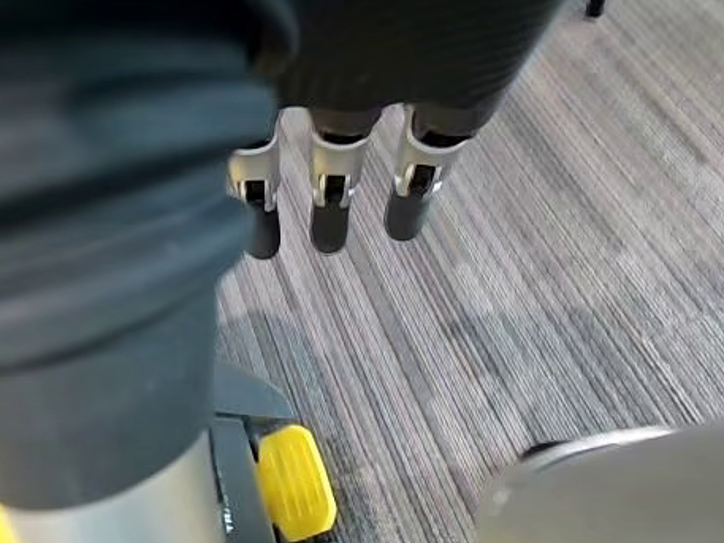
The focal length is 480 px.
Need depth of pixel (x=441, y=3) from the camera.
6.5cm

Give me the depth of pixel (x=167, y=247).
5.5cm

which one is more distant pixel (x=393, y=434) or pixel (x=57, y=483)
pixel (x=393, y=434)

